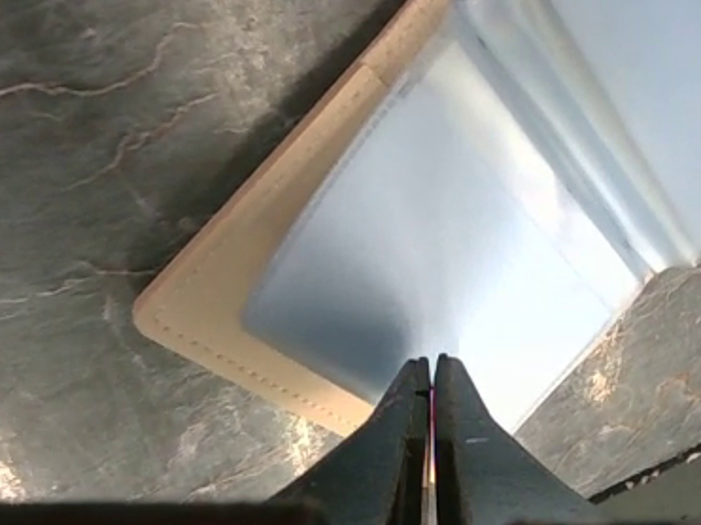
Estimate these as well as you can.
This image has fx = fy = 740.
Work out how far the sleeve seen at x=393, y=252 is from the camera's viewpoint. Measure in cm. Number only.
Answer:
13.3
